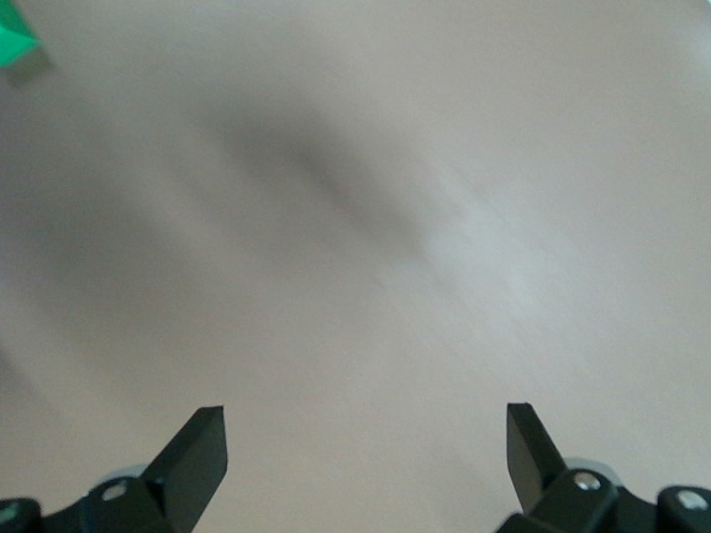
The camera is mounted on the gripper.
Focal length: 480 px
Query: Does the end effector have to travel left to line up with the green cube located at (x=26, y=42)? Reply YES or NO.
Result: YES.
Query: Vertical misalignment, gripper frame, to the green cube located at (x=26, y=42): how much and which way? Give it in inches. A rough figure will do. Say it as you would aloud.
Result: Up: seven inches.
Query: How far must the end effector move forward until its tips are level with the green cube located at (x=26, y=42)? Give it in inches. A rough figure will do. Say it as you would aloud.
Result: Eight inches.
